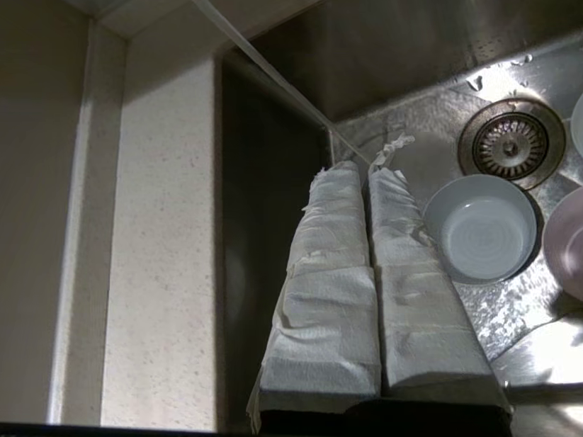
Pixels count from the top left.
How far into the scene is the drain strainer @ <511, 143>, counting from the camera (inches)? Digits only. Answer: 19.9
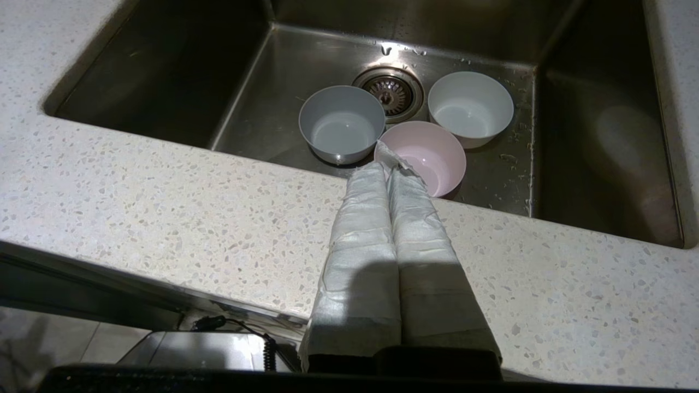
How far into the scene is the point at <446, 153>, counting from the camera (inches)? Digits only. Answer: 19.0
